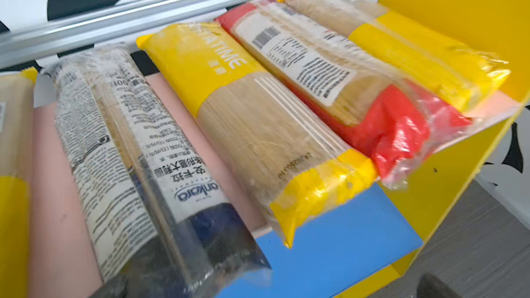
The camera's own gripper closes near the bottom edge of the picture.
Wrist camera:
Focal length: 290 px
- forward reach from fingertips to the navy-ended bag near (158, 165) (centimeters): 10
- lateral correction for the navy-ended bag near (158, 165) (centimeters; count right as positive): -7
